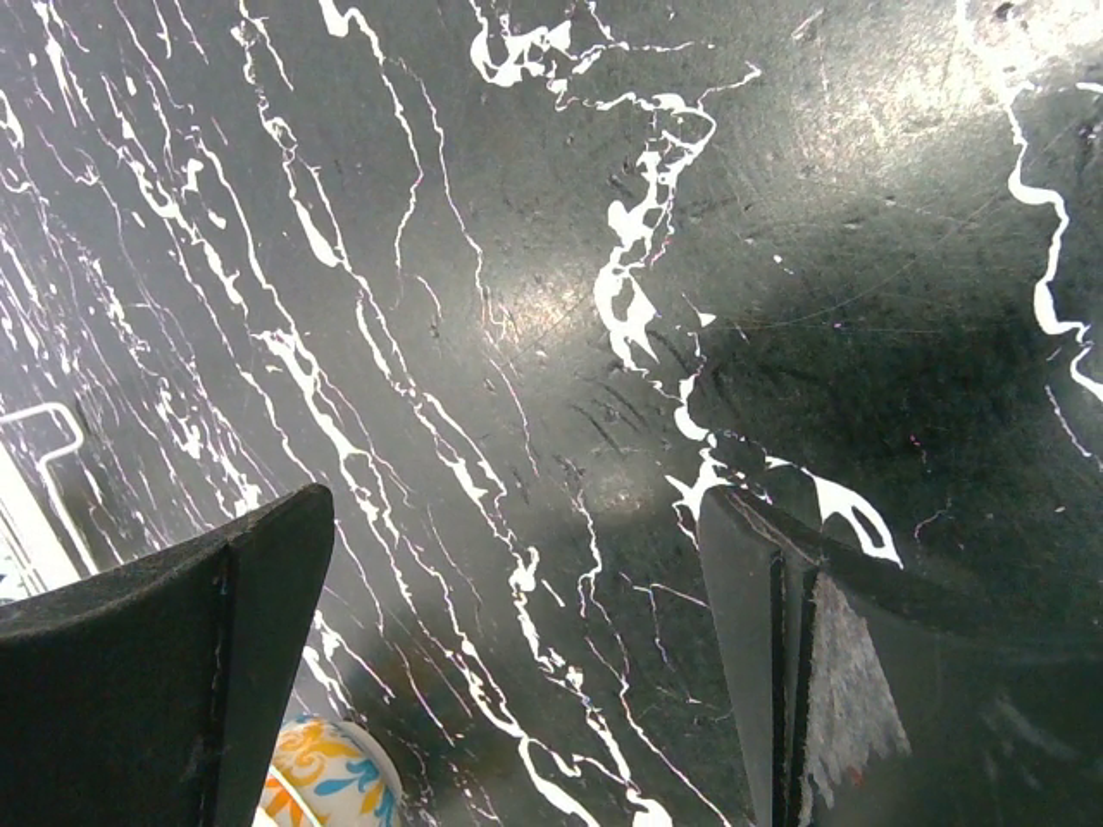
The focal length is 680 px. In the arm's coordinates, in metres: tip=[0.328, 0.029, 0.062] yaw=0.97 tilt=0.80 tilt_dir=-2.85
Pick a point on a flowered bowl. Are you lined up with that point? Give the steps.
Flowered bowl: at (331, 776)
Going straight down, the gripper lands at: (631, 424)
Offset right in the picture ≈ -0.125 m
Offset up in the picture ≈ -0.201 m
Picture right, in the arm's axes = (cos(yaw), sin(yaw)) = (cos(0.97), sin(0.97)) = (0.565, 0.825)
Picture up, in the arm's axes = (-sin(yaw), cos(yaw)) = (-0.825, 0.565)
Move = offset right × picture right + offset up × picture up = -0.125 × (0.565, 0.825) + (-0.201) × (-0.825, 0.565) = (0.095, -0.217) m
Goal = tip + move = (0.328, 0.029) + (0.095, -0.217) = (0.423, -0.188) m
Length of the move = √(0.095² + (-0.217)²) = 0.237 m
Lined up (within 0.02 m)? 0.237 ≥ 0.02, so no
